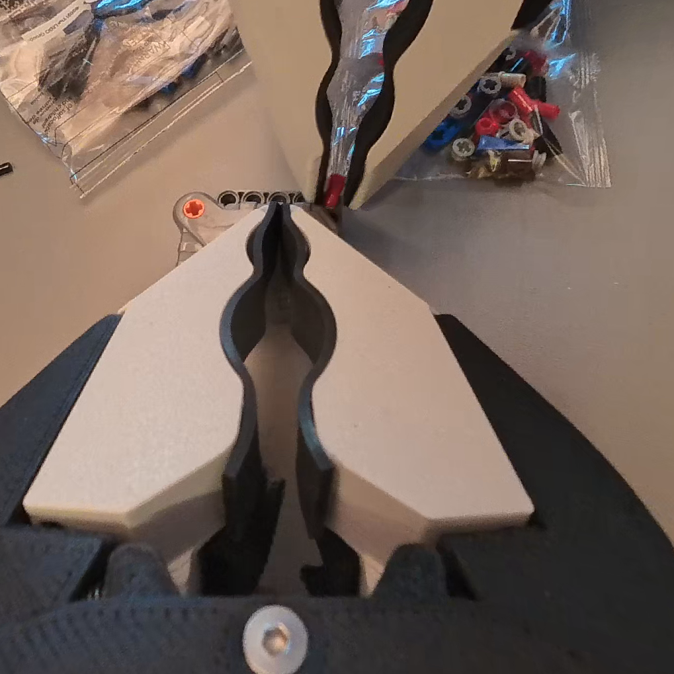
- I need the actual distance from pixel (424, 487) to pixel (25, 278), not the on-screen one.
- About 157 millimeters.
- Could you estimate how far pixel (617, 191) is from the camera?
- About 181 millimeters.
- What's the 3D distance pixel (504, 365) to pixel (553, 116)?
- About 129 millimeters.
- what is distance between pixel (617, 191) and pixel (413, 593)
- About 164 millimeters.
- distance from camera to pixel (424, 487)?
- About 71 millimeters.
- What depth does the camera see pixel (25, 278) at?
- About 169 millimeters.
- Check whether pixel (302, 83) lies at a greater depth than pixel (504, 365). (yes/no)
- Yes.
